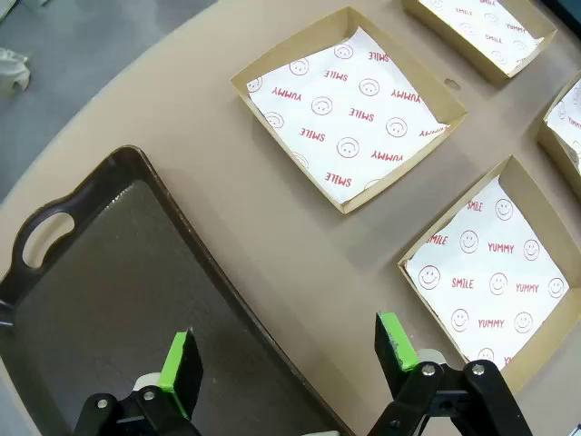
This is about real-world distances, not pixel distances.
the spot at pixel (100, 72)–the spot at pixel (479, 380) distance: 136 cm
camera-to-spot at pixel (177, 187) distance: 27 cm
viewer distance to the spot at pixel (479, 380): 8 cm
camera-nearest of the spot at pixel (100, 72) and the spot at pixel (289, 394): The spot at pixel (289, 394)
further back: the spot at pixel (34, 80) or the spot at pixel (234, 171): The spot at pixel (34, 80)
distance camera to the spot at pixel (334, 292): 24 cm
